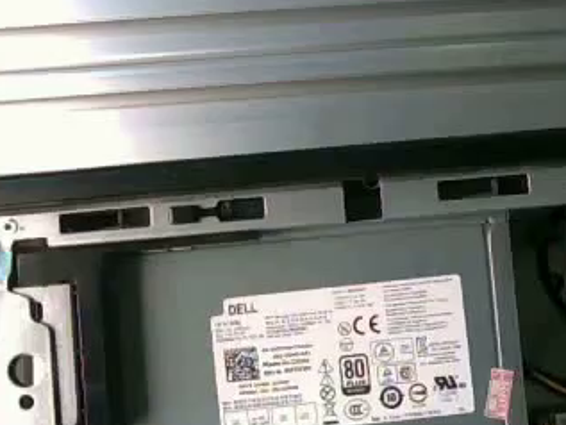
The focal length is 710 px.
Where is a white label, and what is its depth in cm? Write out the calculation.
Position in the image: (354, 354)
Edge pixels: (215, 371), (467, 343)
Apparent span = sqrt((467 - 215)^2 + (371 - 343)^2) = 254 px
Actual span ≈ 7.7 cm
Depth = focal length * actual span / apparent span = 710 * 7.7 / 254 = 21.5 cm
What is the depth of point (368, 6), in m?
0.38
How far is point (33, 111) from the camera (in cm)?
37.5
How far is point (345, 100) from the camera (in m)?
0.38
